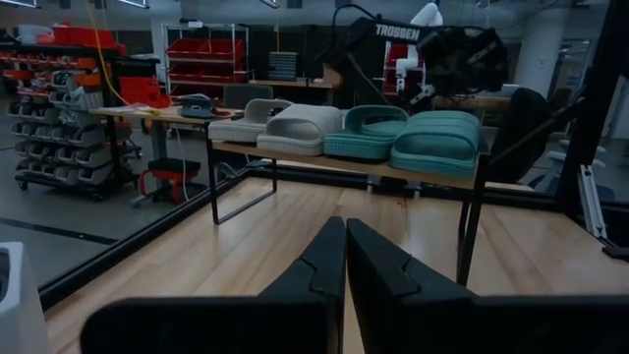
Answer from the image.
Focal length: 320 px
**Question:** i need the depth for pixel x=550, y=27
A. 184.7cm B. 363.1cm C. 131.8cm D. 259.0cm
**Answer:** B

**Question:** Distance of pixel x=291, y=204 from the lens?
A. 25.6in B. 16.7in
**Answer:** A

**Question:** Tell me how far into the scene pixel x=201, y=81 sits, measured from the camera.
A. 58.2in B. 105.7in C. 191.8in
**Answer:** C

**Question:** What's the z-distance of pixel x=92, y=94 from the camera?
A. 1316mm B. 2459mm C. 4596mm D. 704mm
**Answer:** B

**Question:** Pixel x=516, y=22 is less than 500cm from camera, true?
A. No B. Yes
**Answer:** B

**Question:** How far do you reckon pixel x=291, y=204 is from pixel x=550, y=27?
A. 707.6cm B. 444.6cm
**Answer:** B

